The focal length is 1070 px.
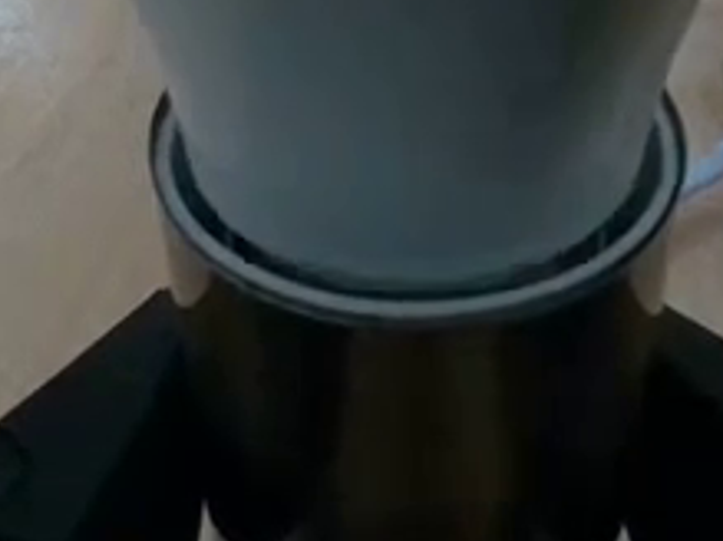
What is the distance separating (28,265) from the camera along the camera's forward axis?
0.600ft

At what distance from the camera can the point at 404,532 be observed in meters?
0.08

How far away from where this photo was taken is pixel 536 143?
6.4 cm

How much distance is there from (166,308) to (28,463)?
3.1cm

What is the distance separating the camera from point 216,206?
75 mm

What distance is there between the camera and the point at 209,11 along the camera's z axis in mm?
59

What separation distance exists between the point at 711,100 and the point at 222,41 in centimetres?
16.9

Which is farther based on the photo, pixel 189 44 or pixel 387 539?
pixel 387 539

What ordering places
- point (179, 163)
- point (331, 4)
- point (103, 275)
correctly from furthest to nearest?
point (103, 275), point (179, 163), point (331, 4)

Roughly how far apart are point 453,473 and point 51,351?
105 millimetres

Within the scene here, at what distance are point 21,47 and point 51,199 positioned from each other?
58 mm

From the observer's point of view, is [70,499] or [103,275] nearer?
[70,499]

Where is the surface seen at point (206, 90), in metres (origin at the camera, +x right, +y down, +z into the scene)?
(-0.010, -0.011, 0.065)

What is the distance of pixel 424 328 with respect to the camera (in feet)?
0.23

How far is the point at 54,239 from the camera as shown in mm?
187

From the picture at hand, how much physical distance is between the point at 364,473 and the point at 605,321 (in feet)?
0.07

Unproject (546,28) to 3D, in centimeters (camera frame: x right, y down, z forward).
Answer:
(1.0, -1.3, 5.7)

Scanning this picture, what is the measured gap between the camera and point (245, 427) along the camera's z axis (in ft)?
0.27

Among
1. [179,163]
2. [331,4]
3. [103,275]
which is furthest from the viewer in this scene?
[103,275]

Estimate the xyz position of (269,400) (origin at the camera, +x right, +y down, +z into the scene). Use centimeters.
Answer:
(-0.7, 0.9, 7.9)

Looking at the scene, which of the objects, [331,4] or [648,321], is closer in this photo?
[331,4]

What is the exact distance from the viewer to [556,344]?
0.239 feet
